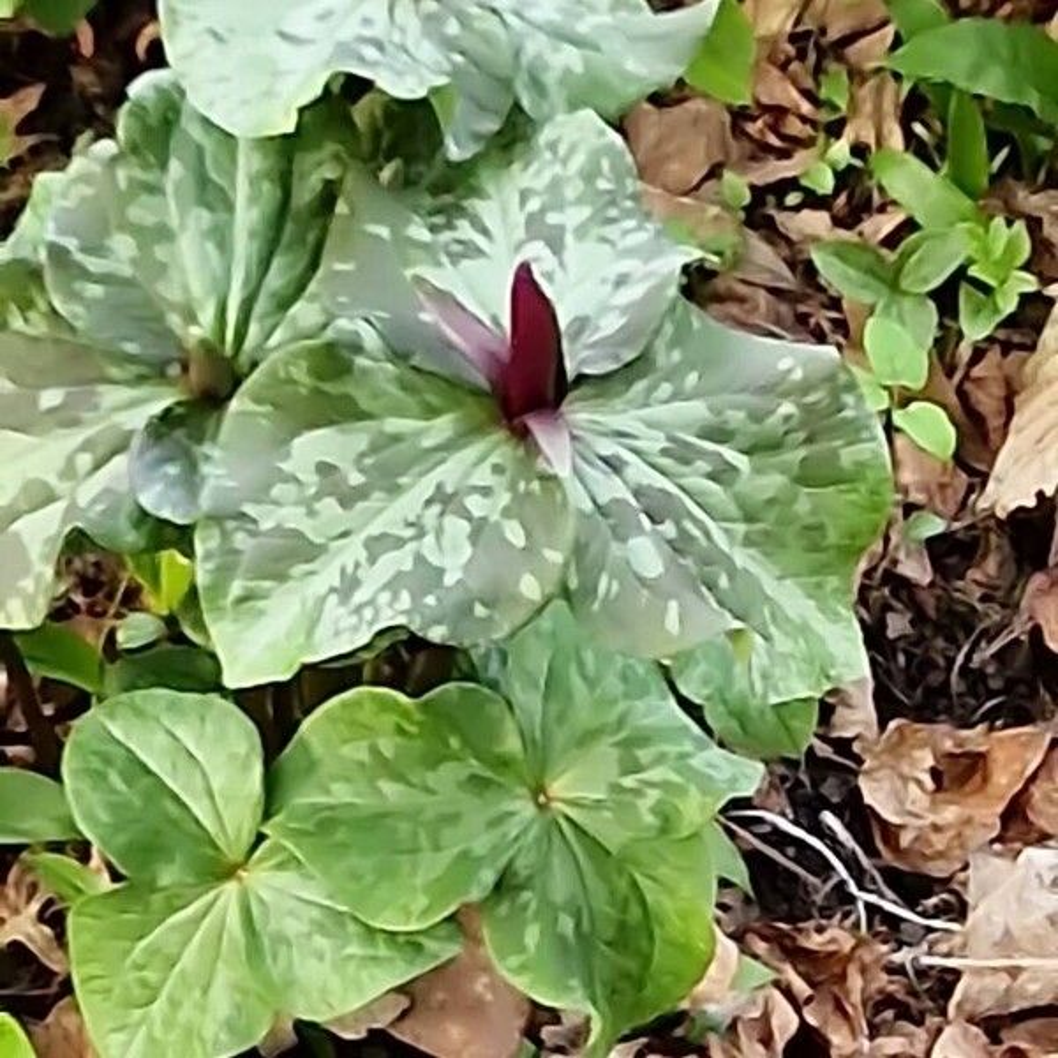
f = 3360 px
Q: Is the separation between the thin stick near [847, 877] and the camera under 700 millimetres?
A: no
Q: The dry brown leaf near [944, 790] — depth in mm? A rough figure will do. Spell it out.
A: one thousand two hundred forty-five millimetres
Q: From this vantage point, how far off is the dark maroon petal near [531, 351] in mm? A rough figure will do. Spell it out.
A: nine hundred two millimetres
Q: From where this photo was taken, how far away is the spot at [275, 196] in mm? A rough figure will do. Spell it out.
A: nine hundred sixty-one millimetres
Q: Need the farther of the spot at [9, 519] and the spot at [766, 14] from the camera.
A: the spot at [766, 14]
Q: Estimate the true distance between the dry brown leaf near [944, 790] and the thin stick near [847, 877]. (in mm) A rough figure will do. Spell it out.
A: sixty millimetres
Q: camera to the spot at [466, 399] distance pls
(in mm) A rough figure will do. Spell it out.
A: nine hundred twenty-three millimetres
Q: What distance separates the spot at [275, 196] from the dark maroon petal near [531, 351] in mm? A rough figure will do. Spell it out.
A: one hundred five millimetres
